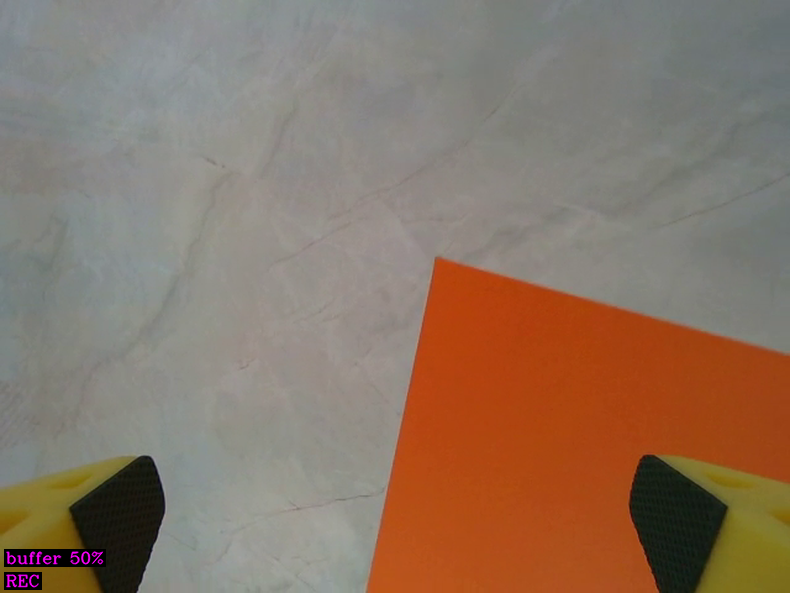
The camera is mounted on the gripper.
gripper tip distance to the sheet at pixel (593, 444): 10 centimetres
